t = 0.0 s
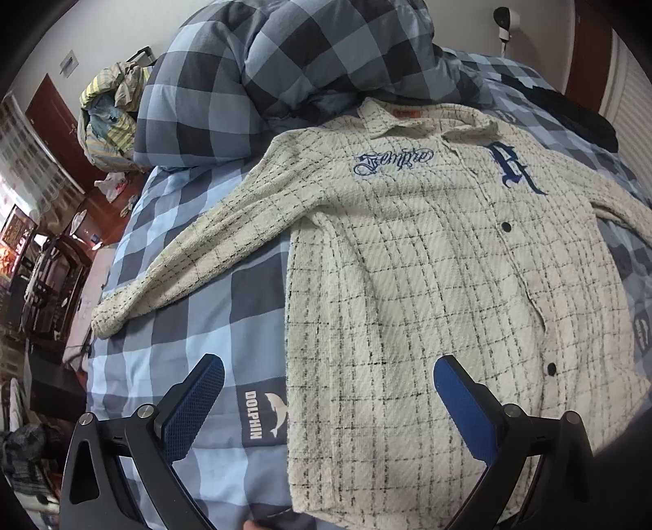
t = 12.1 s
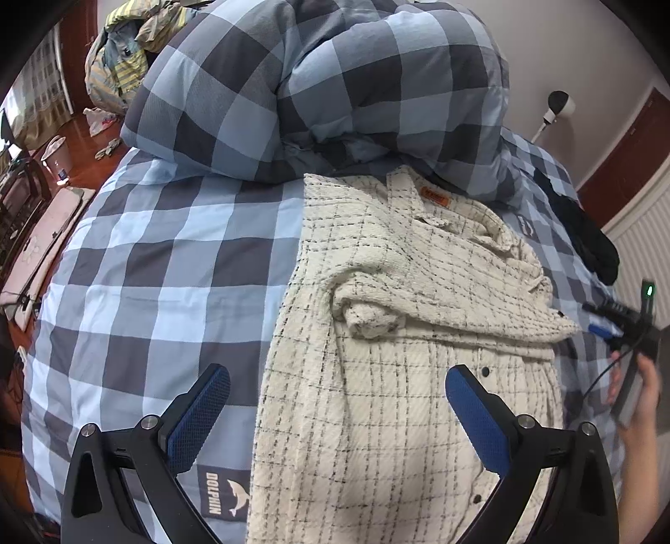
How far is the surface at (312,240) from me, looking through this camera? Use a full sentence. The distance from the camera to the surface at (312,240) is 31.5 centimeters.
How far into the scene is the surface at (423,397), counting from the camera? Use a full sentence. The surface at (423,397) sits 27.8 centimeters from the camera.
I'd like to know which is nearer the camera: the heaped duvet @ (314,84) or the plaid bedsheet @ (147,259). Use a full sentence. For the heaped duvet @ (314,84) versus the plaid bedsheet @ (147,259), closer to the camera is the heaped duvet.
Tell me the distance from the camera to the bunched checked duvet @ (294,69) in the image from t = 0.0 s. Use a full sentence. The bunched checked duvet @ (294,69) in the image from t = 0.0 s is at a depth of 30.7 centimeters.
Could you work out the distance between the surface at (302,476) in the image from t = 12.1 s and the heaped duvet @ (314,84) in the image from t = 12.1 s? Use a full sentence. The surface at (302,476) in the image from t = 12.1 s and the heaped duvet @ (314,84) in the image from t = 12.1 s sit about 46.3 centimeters from each other.
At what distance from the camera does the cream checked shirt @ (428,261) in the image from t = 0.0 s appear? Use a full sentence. Judging by eye, the cream checked shirt @ (428,261) in the image from t = 0.0 s is 26.6 centimeters from the camera.
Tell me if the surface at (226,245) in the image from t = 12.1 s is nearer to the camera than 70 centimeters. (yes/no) Yes.
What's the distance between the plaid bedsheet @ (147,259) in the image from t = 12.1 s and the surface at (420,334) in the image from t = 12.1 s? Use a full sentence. The distance from the plaid bedsheet @ (147,259) in the image from t = 12.1 s to the surface at (420,334) in the image from t = 12.1 s is 39.0 centimeters.
